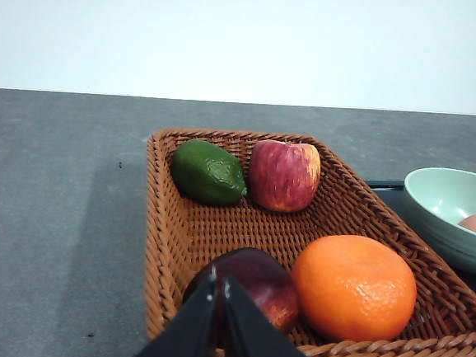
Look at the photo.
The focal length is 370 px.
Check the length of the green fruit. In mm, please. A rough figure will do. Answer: 80
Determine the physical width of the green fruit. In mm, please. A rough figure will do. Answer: 56
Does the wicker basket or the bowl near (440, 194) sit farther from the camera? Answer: bowl
